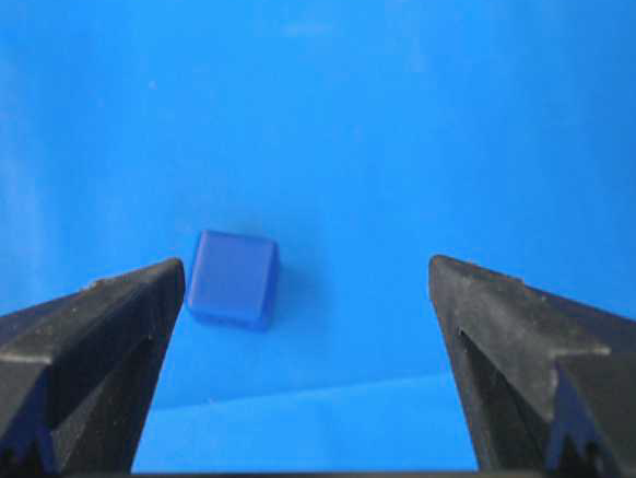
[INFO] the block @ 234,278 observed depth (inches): 13.7
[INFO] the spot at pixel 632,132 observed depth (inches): 16.7
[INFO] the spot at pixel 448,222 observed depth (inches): 15.9
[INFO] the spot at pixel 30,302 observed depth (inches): 14.9
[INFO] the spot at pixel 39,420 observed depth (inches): 3.5
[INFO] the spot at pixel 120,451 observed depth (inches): 4.7
